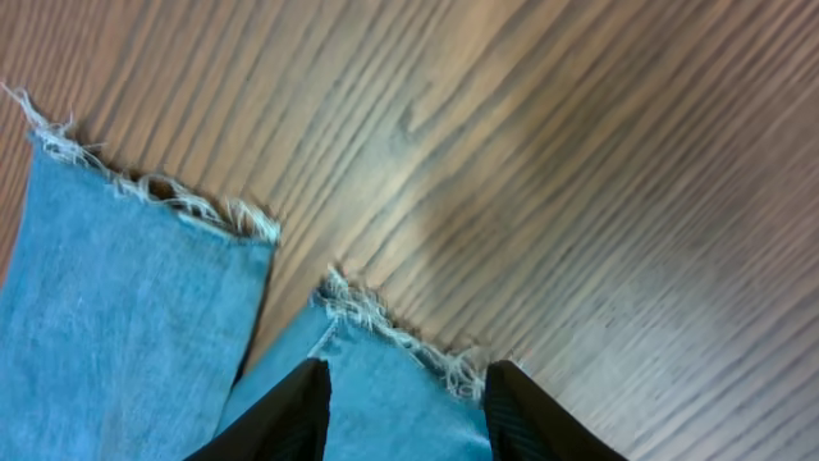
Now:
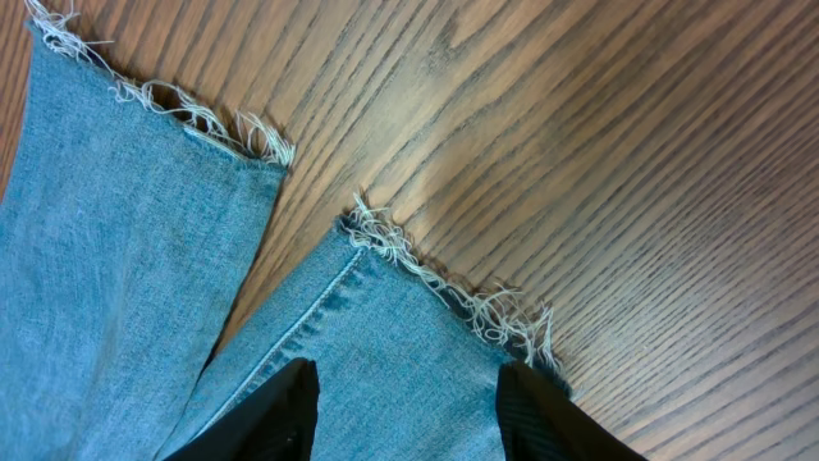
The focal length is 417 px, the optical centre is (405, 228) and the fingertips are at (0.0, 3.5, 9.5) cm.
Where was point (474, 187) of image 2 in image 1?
[439, 254]
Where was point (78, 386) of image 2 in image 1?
out of view
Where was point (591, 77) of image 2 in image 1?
[534, 153]
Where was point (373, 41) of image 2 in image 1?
[338, 129]
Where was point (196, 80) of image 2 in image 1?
[178, 169]
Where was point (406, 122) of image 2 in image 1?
[373, 197]
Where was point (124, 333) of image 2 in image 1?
[129, 415]
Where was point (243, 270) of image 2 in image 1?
[240, 347]
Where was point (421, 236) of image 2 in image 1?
[394, 300]
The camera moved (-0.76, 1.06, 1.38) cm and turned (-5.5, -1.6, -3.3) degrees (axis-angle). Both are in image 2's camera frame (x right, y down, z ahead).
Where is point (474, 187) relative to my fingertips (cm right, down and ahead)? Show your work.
Match in image 1: (439, 254)
Lens distortion: small
Corrected for the turn = (439, 254) rotated by (5.5, 1.6, 3.3) degrees = (450, 216)
Disparity in y = 216 - 187 = 29 px
Pixels from centre = 216 - 228 = -12 px
Depth = (focal length * move down - pixels from centre * move ahead) / disparity = (417 * 1.06 - (-12) * 1.38) / 29 = (442.02 - (-16.56)) / 29 = 458.58 / 29 = 15.8 cm
Right of the camera = (x - centre x) * depth / focal length = (474 - 405) * 15.8 / 417 = 2.6 cm
Down from the camera = (y - centre y) * depth / focal length = (187 - 228) * 15.8 / 417 = -1.6 cm
Offset = (right, down, depth) - fingertips = (2.6, -1.6, 15.8) - (0.0, 3.5, 9.5) = (2.6, -5.1, 6.3) cm
If I closed now, would that point be between the fingertips? no
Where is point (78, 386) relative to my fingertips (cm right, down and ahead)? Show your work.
Match in image 1: out of view, so can't triangulate
Depth by eye: about 24.6 cm
Right of the camera: about -19.6 cm
Down from the camera: about 9.4 cm
Offset = (right, down, depth) - fingertips = (-19.6, 9.4, 24.6) - (0.0, 3.5, 9.5) = (-19.6, 5.9, 15.1) cm
If I closed now, would that point be between the fingertips? no
